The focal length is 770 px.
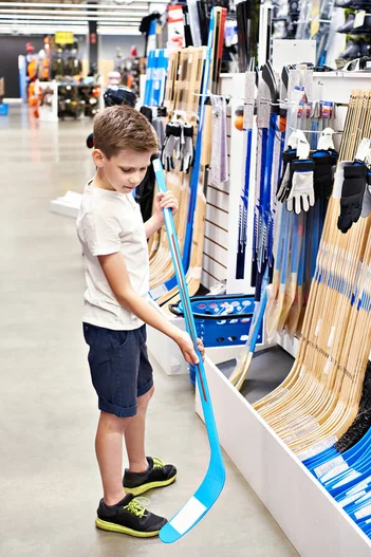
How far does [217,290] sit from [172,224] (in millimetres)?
2111

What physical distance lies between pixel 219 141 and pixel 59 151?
1123 cm

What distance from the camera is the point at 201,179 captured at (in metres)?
4.61

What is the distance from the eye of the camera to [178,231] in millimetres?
4948

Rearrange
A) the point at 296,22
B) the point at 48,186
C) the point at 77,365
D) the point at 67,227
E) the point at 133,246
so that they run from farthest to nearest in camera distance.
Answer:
the point at 48,186
the point at 67,227
the point at 296,22
the point at 77,365
the point at 133,246

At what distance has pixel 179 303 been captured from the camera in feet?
13.2

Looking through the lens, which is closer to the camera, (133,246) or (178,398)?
(133,246)

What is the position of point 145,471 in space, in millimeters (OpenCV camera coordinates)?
(-142, 683, 2721)

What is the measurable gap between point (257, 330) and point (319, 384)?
0.55 meters

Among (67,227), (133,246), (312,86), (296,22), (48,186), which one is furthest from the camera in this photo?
(48,186)

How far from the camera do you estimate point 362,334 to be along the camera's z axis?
2.63m

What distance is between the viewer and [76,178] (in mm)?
11295

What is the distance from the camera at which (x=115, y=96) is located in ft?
14.2

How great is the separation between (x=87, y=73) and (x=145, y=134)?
32877 mm

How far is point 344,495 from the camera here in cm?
235

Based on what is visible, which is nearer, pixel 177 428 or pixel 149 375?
pixel 149 375

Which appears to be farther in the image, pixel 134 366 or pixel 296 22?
pixel 296 22

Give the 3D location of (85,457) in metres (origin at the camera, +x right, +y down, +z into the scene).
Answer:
(-0.39, 0.69, 2.98)

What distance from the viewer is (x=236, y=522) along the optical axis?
8.31 ft

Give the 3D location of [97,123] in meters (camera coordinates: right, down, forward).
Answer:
(-0.24, -0.43, 2.15)

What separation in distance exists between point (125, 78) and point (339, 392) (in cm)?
2488

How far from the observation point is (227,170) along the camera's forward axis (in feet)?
14.4

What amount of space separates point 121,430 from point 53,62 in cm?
2731
